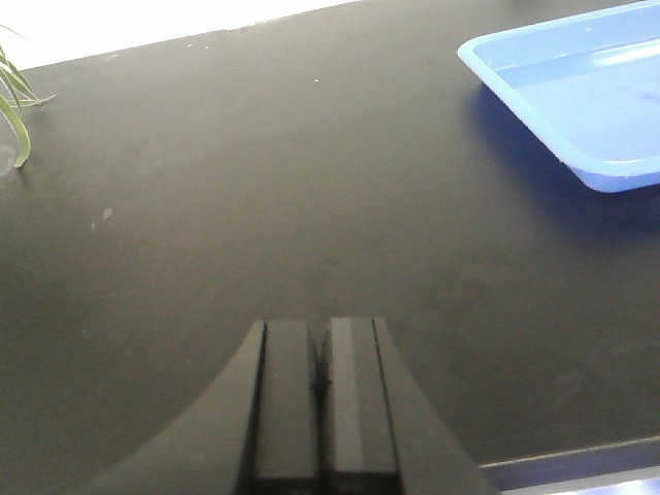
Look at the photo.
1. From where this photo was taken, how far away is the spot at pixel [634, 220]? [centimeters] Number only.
30.5
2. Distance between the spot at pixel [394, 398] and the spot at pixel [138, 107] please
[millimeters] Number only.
585
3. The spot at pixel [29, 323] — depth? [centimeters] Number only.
33.4
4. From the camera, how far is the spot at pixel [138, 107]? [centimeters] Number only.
59.8
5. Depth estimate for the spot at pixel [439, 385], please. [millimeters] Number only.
244
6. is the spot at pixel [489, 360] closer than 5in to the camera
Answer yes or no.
No.
